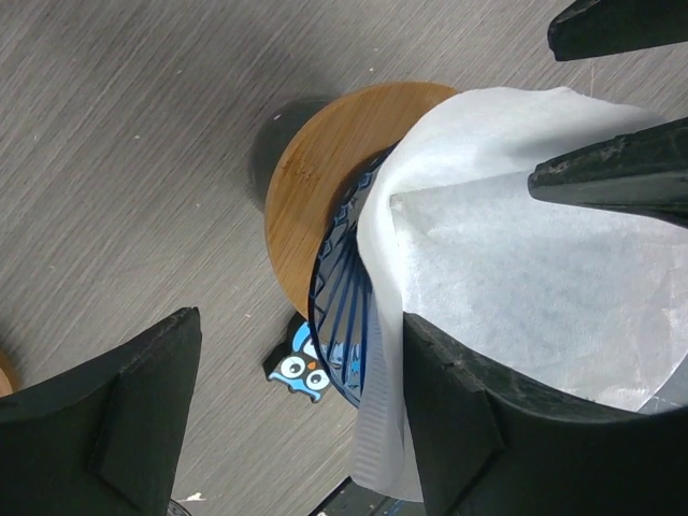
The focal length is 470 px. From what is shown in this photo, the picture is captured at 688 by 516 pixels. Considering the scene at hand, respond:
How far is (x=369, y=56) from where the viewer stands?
289 mm

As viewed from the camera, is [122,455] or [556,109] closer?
[122,455]

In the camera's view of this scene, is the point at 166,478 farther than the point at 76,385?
Yes

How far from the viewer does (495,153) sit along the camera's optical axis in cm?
12.8

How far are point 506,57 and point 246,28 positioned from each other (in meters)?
0.173

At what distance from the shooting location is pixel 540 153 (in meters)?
0.130

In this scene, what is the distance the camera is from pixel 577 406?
0.243ft

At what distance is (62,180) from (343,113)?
193 mm

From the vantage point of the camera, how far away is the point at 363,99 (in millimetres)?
154

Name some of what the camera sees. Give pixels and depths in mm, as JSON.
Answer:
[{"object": "white coffee filter", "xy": [547, 290], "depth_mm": 154}, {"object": "blue dripper", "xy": [341, 301], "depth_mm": 124}]

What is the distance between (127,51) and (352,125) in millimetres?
167

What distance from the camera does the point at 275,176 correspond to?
0.513 feet

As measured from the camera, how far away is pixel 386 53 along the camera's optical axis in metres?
0.292

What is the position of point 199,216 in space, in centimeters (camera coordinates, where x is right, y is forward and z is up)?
(-9.2, 28.9, 2.6)

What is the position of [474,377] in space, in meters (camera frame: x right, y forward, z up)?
(0.024, 0.090, -0.023)

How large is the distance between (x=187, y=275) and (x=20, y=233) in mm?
101

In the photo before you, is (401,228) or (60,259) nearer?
(401,228)

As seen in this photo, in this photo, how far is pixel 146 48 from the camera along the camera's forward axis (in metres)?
0.248
